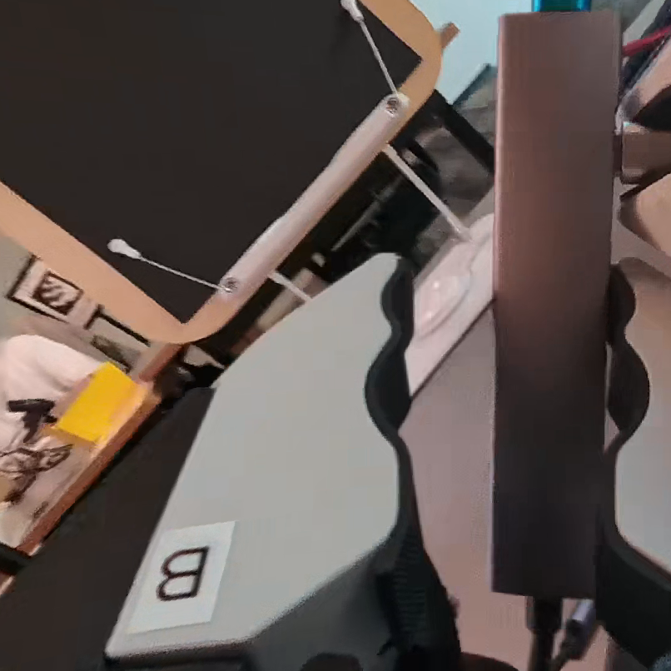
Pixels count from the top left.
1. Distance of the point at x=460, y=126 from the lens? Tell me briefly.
Estimated at 2.118 meters.
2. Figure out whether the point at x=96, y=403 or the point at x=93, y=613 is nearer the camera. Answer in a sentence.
The point at x=93, y=613 is nearer.
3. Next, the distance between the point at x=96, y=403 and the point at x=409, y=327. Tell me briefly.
Looks like 2.020 meters.
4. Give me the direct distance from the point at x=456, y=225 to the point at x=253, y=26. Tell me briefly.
roughly 0.238 meters
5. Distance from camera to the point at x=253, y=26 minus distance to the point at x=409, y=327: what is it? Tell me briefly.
0.426 meters behind.
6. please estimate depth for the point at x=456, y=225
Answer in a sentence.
Its depth is about 0.636 meters.
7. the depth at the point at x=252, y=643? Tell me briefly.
Somewhere near 0.069 meters.
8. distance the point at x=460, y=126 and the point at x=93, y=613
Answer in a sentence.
That's roughly 2.206 meters.
